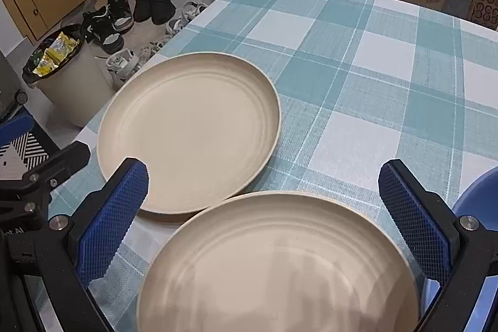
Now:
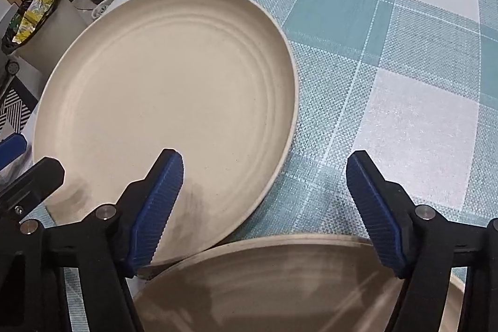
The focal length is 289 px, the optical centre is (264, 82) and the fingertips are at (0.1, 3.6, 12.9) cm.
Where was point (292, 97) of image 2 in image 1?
[277, 124]
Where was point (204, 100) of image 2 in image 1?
[221, 125]
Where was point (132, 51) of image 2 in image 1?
[173, 93]
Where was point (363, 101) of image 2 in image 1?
[321, 130]
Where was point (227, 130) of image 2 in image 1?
[236, 143]
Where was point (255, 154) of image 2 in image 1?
[252, 156]
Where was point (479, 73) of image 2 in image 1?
[403, 113]
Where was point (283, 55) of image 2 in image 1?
[273, 99]
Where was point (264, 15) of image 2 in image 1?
[263, 75]
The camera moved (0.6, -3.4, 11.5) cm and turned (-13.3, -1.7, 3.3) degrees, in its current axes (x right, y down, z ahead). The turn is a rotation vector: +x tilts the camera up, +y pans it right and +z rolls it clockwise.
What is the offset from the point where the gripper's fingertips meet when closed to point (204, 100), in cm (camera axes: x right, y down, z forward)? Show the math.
In image 1: (221, 125)
Lens distortion: small
With the camera's turn undone = (221, 125) rotated by (13.3, 1.7, -3.3) degrees = (231, 60)
Disparity in y = 60 - 100 = -40 px
Pixels from centre = 60 - 82 = -22 px
Depth = (focal length · move down - pixels from centre · move ahead) / disparity = (289 · (-3.4) - (-22) · 11.5) / (-40) = (-982.6 - (-253)) / (-40) = -729.6 / (-40) = 18.2 cm
Right of the camera = (x - centre x) · depth / focal length = (204 - 264) · 18.2 / 289 = -3.8 cm
Down from the camera = (y - centre y) · depth / focal length = (100 - 82) · 18.2 / 289 = 1.1 cm
Offset = (right, down, depth) - fingertips = (-3.8, 1.1, 18.2) - (0.1, 3.6, 12.9) = (-3.9, -2.5, 5.3) cm
Would the fingertips close on that exact spot? no
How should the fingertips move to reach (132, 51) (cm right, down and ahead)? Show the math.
In image 1: (173, 93)
Lens distortion: too large to triangulate
Estimated depth ≈ 21.4 cm
Right of the camera ≈ -10.6 cm
Down from the camera ≈ -2.5 cm
Offset = (right, down, depth) - fingertips = (-10.6, -2.5, 21.4) - (0.1, 3.6, 12.9) = (-10.7, -6.1, 8.5) cm
Would the fingertips close on that exact spot? no
